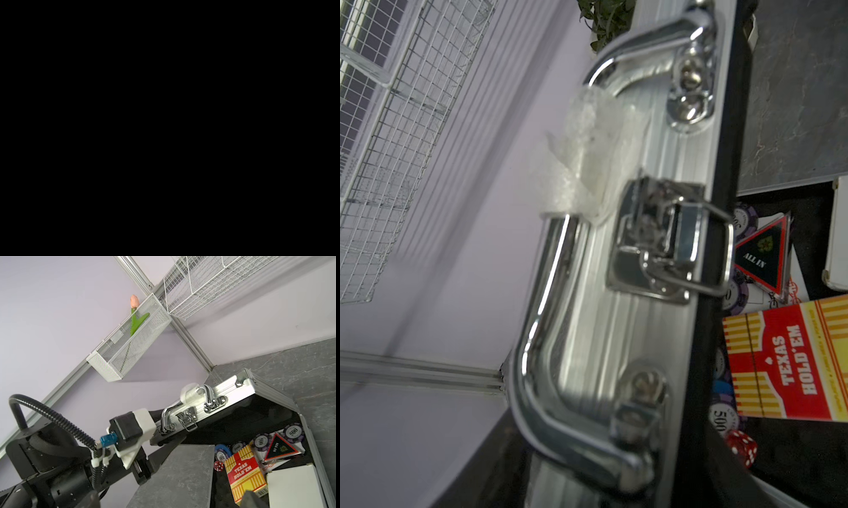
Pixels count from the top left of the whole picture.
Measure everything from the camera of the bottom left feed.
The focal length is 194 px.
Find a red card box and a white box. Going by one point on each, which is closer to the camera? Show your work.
Red card box: pixel (244, 473), depth ~ 33.9 cm
White box: pixel (295, 495), depth ~ 26.2 cm
Comparison: 26.2 < 33.9
Closer to the camera: white box
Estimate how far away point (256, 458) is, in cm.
34.7
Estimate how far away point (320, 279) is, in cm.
44.7
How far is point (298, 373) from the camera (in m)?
0.494
